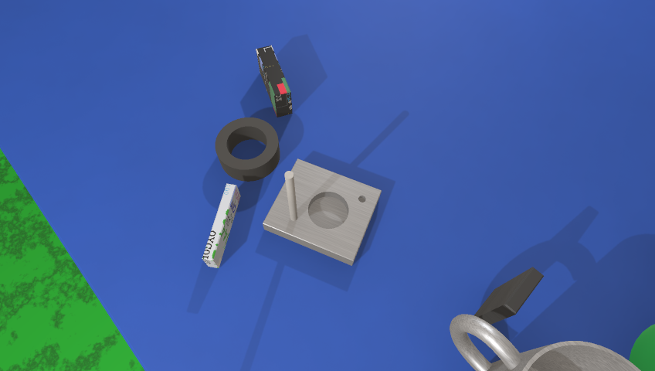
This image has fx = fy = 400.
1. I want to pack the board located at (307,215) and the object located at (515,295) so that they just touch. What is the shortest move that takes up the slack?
9 centimetres.
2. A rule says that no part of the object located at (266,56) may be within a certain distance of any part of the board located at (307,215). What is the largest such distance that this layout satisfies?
5 centimetres.
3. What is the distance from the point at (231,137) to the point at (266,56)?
8 centimetres.
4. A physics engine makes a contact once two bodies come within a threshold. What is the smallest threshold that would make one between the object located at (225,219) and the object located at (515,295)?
18 centimetres.
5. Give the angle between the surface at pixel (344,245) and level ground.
0 degrees.
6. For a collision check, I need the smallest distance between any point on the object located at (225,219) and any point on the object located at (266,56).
8 centimetres.
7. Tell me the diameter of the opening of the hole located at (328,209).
3 centimetres.
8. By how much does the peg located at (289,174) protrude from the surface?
7 centimetres.
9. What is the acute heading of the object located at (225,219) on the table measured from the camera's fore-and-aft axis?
6 degrees.
